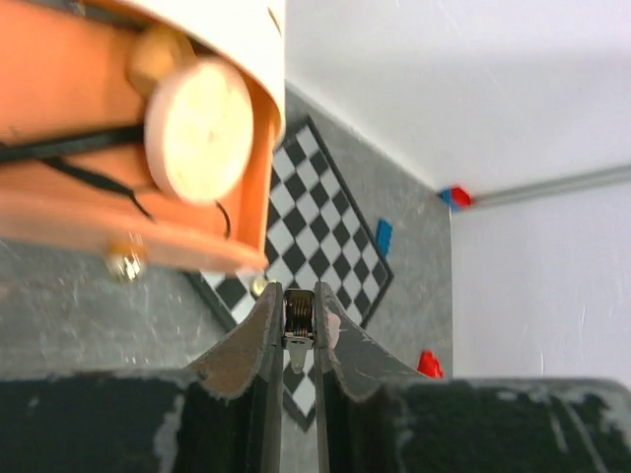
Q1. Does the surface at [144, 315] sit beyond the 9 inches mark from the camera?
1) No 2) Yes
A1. 2

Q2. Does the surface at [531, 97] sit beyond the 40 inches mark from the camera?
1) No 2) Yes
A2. 1

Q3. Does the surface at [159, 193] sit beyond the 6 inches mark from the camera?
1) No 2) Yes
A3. 2

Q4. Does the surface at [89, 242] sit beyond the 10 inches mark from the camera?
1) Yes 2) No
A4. 2

